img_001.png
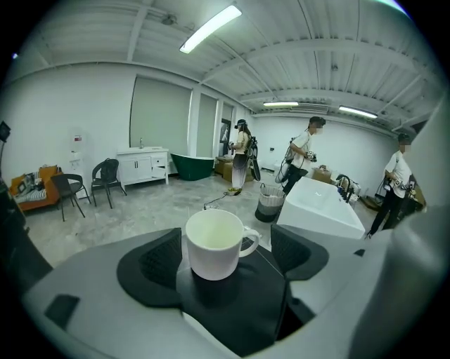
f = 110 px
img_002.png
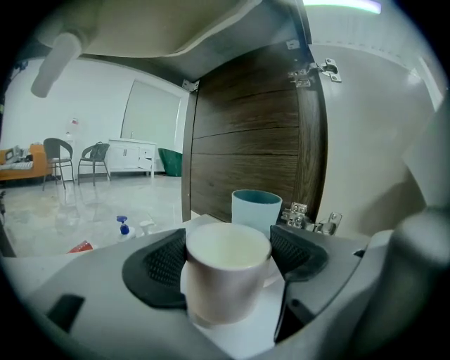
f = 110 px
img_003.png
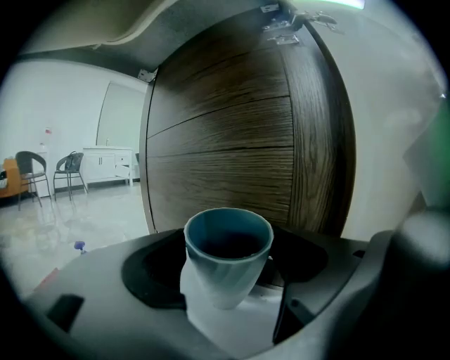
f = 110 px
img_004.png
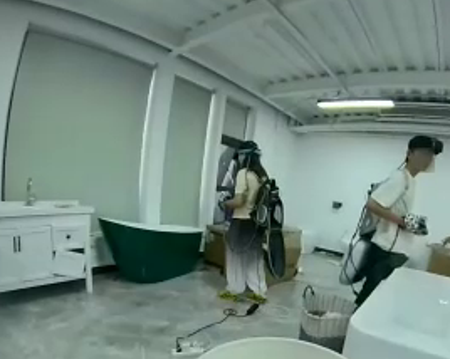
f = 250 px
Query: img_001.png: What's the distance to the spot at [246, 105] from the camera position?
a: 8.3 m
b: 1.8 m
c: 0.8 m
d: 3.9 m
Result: d
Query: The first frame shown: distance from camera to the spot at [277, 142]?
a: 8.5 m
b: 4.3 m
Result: b
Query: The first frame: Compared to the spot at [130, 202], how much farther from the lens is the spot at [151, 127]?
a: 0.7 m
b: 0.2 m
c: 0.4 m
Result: a
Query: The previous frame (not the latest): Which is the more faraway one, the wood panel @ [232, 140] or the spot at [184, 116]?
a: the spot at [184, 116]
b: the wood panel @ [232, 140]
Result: a
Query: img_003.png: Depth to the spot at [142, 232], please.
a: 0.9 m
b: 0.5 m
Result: b
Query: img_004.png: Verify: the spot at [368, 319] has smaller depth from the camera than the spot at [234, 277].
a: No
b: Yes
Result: b
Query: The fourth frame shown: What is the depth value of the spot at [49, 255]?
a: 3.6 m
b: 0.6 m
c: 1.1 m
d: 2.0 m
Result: d
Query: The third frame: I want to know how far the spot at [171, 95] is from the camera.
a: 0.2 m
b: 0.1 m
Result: a
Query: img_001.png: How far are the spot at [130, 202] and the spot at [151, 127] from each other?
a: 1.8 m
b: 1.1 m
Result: a
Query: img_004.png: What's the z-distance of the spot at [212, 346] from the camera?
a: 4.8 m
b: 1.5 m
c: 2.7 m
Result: b
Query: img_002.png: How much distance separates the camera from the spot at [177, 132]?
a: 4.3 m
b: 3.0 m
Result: b
